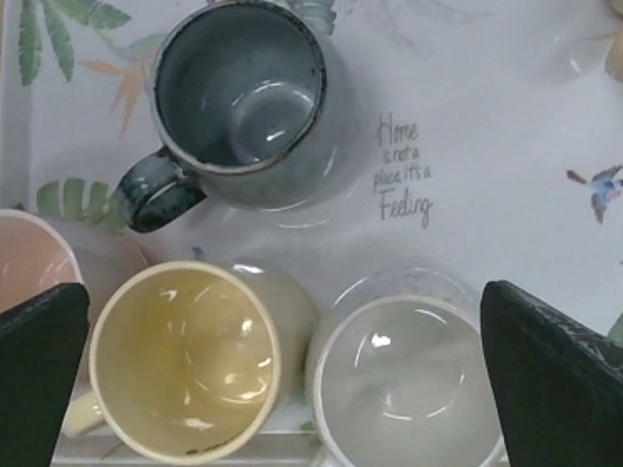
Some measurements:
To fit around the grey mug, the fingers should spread 8.6 centimeters.
